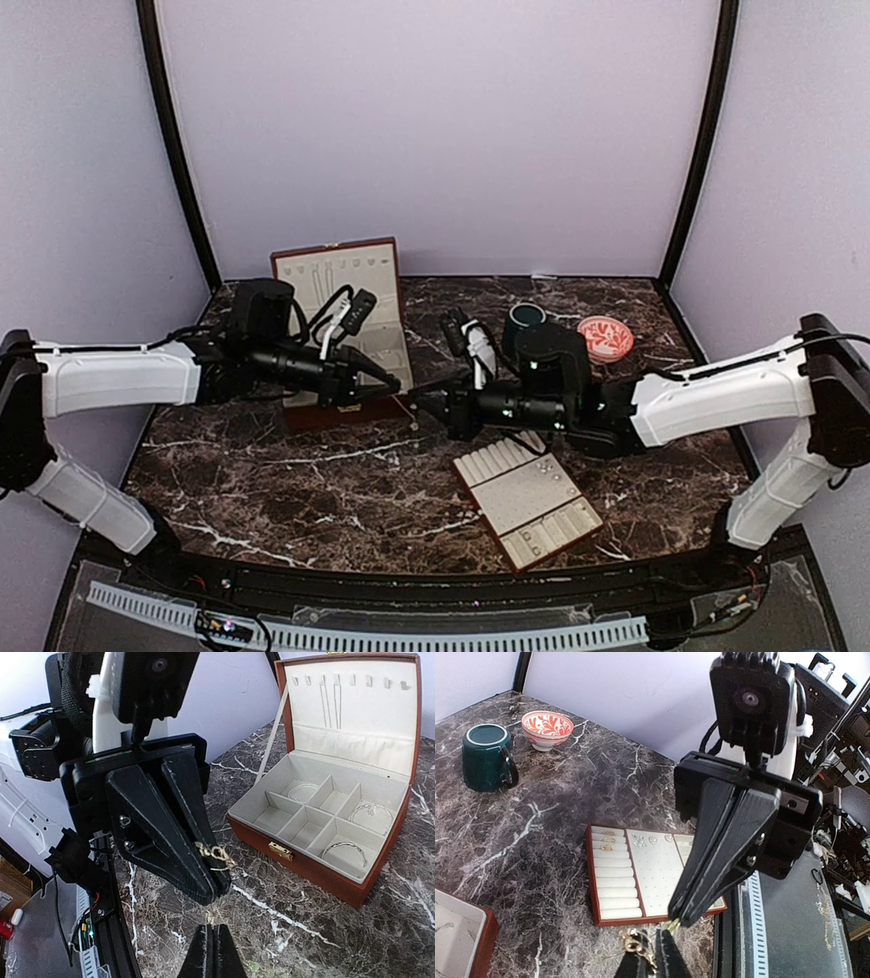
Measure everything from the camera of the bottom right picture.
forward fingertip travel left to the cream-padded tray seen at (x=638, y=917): 14.1 cm
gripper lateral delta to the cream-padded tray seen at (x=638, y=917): 1.4 cm left
